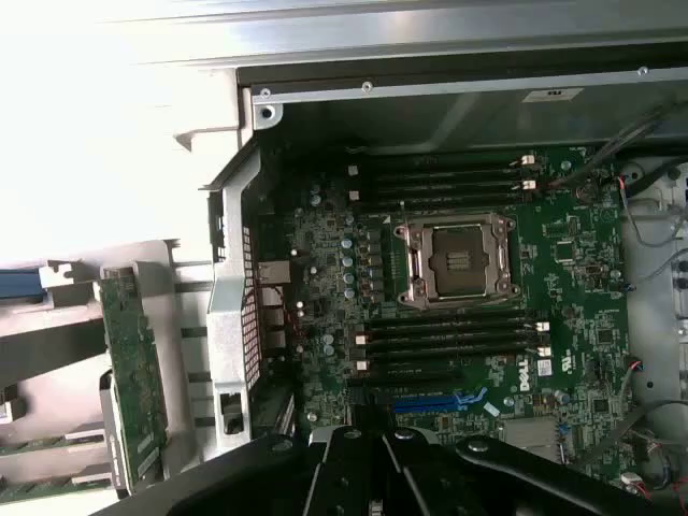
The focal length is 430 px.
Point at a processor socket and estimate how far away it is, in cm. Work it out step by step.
Location: (457, 255)
Opposite edges: (407, 264), (507, 258)
Span in pixels = √((507 − 407)² + (264 − 258)²) = 100 px
Physical span ≈ 8.4 cm
Depth = focal length × physical span / span in pixels = 430 × 8.4 / 100 = 36.1 cm
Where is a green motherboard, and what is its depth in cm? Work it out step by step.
Location: (514, 357)
Opposite edges: (287, 321), (624, 302)
Span in pixels = √((624 − 287)² + (321 − 302)²) = 338 px
Physical span ≈ 28.6 cm
Depth = focal length × physical span / span in pixels = 430 × 28.6 / 338 = 36.4 cm
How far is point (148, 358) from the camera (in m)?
0.336
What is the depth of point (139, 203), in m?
0.372
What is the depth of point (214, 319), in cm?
20.3
